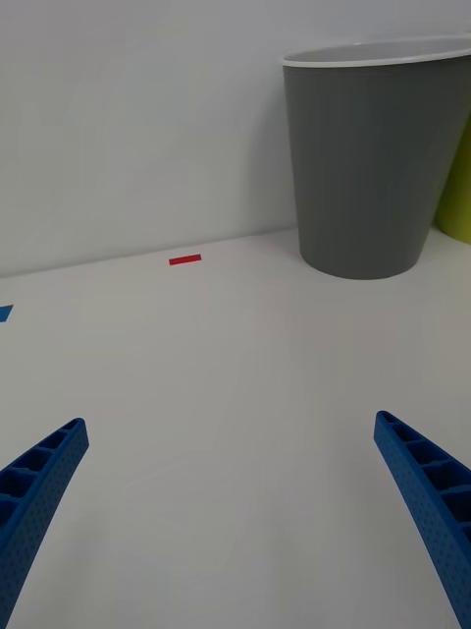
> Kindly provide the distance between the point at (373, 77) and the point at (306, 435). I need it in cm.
30.8 centimeters
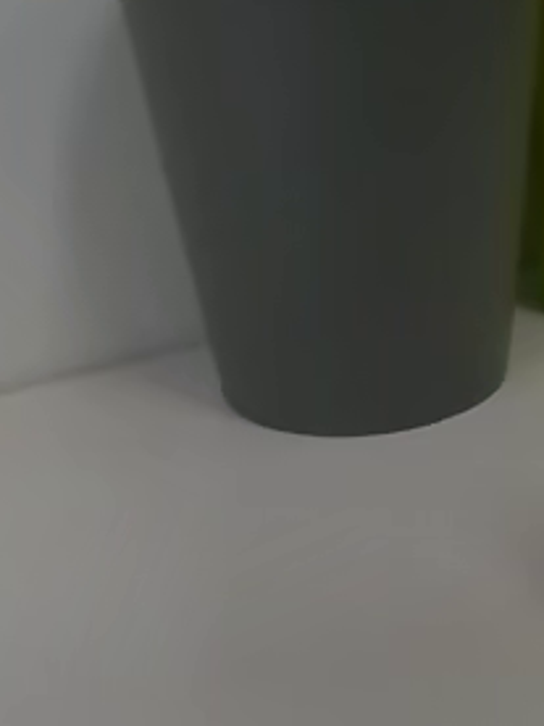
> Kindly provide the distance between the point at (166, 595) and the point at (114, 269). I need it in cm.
27.5 centimeters
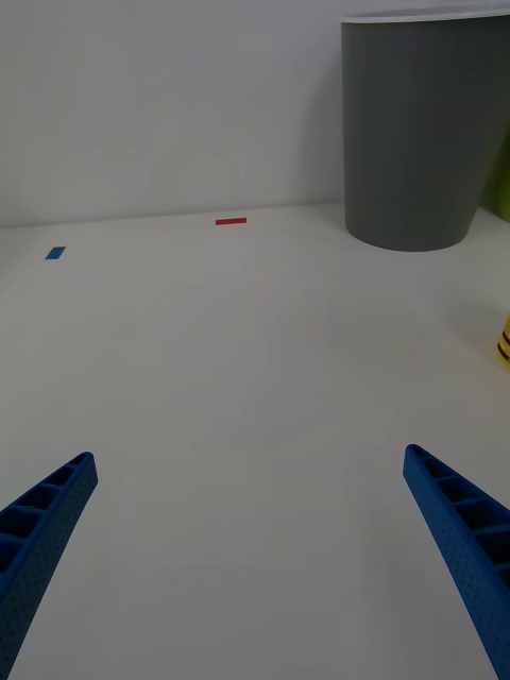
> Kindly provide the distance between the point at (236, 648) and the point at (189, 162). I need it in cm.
58.5 centimeters
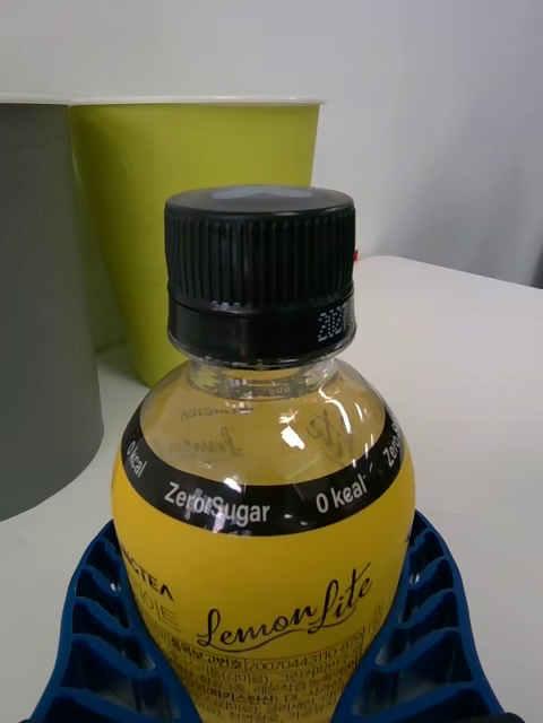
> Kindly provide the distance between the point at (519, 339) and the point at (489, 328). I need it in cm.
3.8 centimeters
